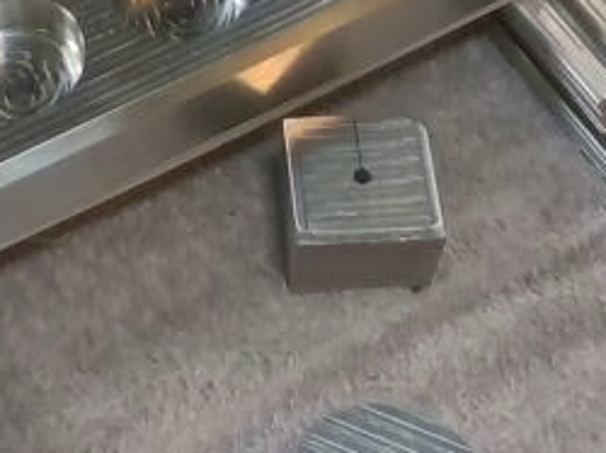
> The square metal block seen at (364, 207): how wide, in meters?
0.039 m.
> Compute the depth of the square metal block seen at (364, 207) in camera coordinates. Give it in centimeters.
39.2 cm.
